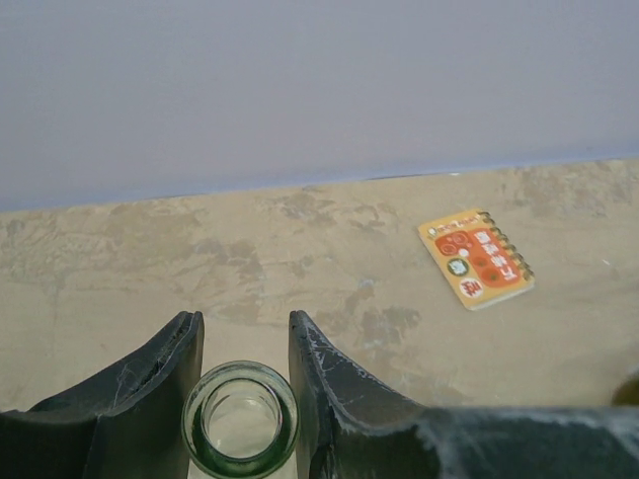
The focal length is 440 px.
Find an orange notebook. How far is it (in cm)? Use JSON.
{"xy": [487, 272], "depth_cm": 45.0}
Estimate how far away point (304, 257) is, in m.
0.482
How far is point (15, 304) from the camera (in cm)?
46.6
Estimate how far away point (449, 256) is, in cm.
46.4
